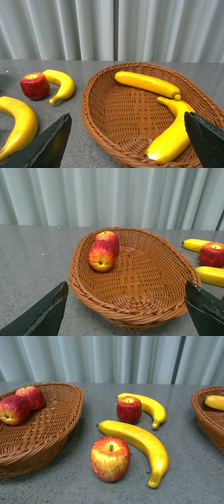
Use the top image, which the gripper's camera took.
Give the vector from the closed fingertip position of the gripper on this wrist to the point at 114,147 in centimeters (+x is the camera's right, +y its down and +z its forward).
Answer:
(-0.5, 5.7, 8.0)

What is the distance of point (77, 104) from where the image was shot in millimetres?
363

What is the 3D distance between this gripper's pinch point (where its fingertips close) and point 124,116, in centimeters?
21.4

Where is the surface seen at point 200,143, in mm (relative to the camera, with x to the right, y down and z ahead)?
(54, 35, 84)

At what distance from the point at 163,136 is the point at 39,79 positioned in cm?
31.9

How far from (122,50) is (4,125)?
1.640 ft

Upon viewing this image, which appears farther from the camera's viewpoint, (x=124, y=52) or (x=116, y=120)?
(x=124, y=52)

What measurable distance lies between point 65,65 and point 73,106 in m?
0.298

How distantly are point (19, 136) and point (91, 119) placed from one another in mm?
129

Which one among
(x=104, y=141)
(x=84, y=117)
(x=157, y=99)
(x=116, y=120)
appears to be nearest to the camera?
(x=104, y=141)

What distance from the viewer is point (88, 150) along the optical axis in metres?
0.249

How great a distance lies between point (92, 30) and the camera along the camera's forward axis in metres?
0.616

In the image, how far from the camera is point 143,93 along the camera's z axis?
0.382m

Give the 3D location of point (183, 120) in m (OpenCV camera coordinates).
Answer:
(0.126, 0.063, 0.246)

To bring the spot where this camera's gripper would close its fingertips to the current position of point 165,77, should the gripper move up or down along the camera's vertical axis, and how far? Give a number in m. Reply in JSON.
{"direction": "up", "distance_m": 0.046}

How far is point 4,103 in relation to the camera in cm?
31.4

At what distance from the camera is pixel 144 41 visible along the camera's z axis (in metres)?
0.625

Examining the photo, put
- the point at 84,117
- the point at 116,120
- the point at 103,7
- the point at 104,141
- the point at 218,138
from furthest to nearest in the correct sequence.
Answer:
the point at 103,7 > the point at 116,120 > the point at 84,117 > the point at 104,141 > the point at 218,138

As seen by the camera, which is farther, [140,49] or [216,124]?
[140,49]

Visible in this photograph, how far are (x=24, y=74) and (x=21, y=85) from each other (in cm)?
20.4

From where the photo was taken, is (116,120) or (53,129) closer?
(53,129)

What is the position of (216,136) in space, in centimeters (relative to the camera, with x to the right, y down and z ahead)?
(5.6, 2.7, 7.4)

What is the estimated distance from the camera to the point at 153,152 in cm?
19.7

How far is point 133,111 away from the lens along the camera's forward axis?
1.053 feet

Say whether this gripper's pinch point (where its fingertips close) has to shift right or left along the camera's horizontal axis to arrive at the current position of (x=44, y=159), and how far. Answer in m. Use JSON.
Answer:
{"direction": "left", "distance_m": 0.041}

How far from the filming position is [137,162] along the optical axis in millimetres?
162

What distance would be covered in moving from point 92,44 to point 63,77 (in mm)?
287
